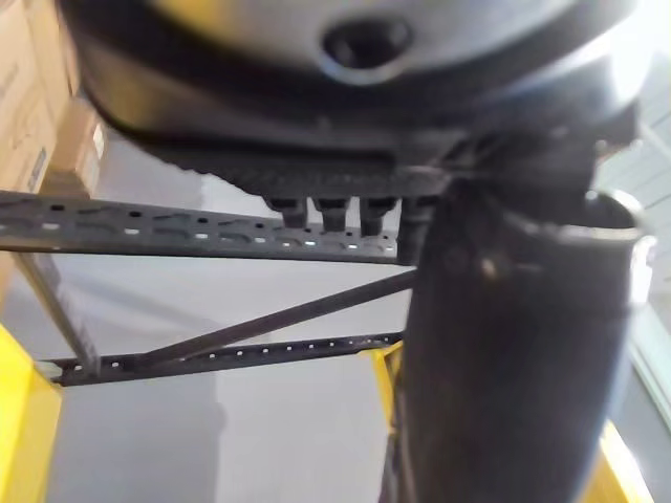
> What's the spatial distance between the spot at (506, 413) and the spot at (329, 61)? I need it in inches. Number only.
2.3
> Please report the distance between the lens and the spot at (347, 108). I need it in inches. Number only.
1.8
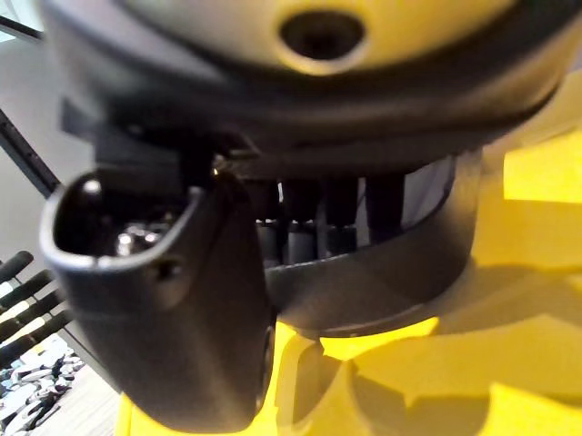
> What's the spatial distance between the spot at (452, 48) and the spot at (477, 322)? I need it in inches. Number only.
4.3
> Please report the distance between the lens and the spot at (285, 42). I need it in inches. Number only.
1.7
